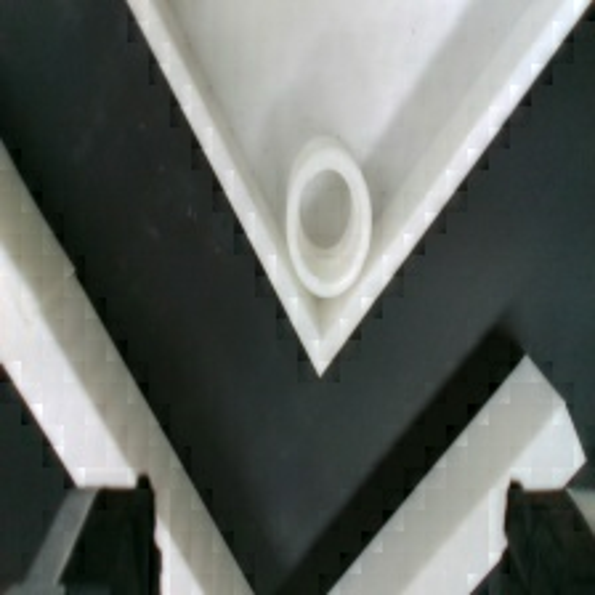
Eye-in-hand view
**How far away from the viewer does the point at (x=237, y=112) sit?**
around 175 mm

**Can you estimate how far the point at (x=351, y=301) is from the point at (x=309, y=341)?**
around 19 mm

**Say how far the point at (x=187, y=320) is from the point at (x=237, y=112).**
around 59 mm

**Let me know the depth of the point at (x=187, y=320).**
around 194 mm

**In this picture, how far from the camera is the point at (x=309, y=341)?**
around 163 mm

**Could you work out the distance between the point at (x=351, y=107) and the point at (x=200, y=455)?**
around 117 mm

**depth from camera for the point at (x=264, y=147)**
around 178 mm

